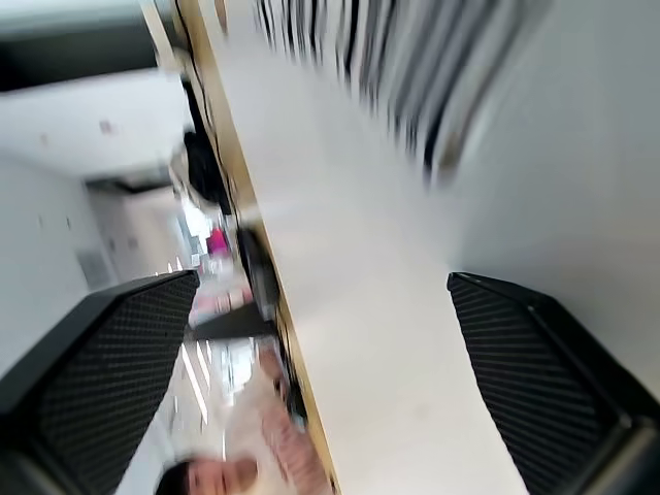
(1) Measure pixel (x=514, y=207) to pixel (x=320, y=52), straight line. Give it in m.
Solution: 0.111 m.
(2) Measure pixel (x=491, y=81) to pixel (x=592, y=111), straight line. Give it in m.
Solution: 0.025 m.
(3) Measure pixel (x=563, y=463) to pixel (x=494, y=182), straight line. Give it in m.
Solution: 0.066 m.
